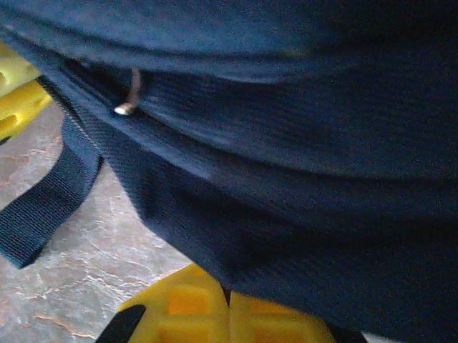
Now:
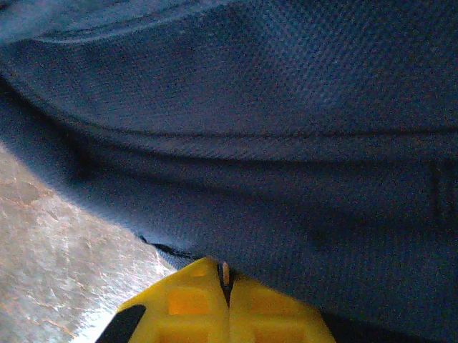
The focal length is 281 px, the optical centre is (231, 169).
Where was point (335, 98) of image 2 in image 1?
moved
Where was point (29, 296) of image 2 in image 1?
[18, 292]
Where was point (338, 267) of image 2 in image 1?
moved
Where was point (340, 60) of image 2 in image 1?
out of view
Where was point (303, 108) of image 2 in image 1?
moved
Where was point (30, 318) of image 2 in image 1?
[21, 321]
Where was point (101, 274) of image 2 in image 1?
[82, 232]
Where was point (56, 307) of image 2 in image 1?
[45, 295]
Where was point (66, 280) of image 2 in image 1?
[50, 255]
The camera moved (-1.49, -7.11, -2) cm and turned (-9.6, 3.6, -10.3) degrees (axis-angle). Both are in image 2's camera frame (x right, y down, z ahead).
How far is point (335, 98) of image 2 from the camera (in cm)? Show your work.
In image 1: it moved, so can't triangulate
Depth ≈ 7.1 cm
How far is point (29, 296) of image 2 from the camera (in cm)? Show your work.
In image 1: (18, 292)
Lens distortion: small
Corrected for the turn = (18, 292) rotated by (9.6, -3.6, 10.3) degrees = (-15, 204)
Parallax in y = 204 − 296 = -92 px
Pixels from centre = 204 − 169 = 35 px
Depth = (focal length × move down − pixels from centre × move ahead) / parallax = (281 × (-7.11) − 35 × (-2)) / (-92) = (-1997.91 − (-70)) / (-92) = -1927.91 / (-92) = 21.0 cm
